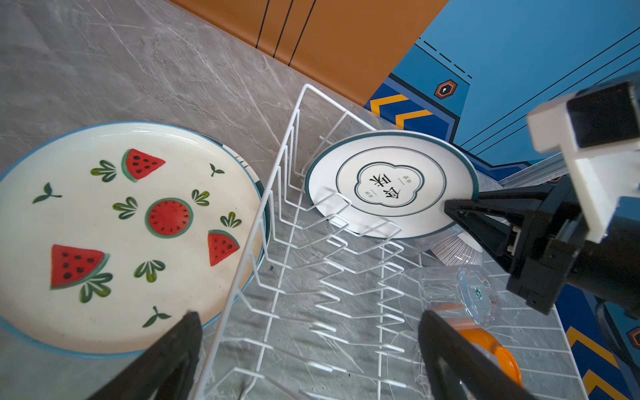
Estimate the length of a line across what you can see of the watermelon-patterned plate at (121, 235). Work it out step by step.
Real span ~ 19.7 cm
Opposite edges: (130, 122), (130, 352)
Span in pixels = 352 - 122 = 230 px
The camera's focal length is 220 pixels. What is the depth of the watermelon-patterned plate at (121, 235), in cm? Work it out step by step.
Depth = focal length * real span / span in pixels = 220 * 19.7 / 230 = 18.8 cm
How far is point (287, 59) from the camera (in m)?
0.483
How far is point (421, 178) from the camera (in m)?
0.237
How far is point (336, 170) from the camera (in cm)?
25.3
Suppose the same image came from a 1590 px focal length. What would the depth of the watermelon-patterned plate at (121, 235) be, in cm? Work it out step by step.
Depth = focal length * real span / span in pixels = 1590 * 19.7 / 230 = 136.2 cm
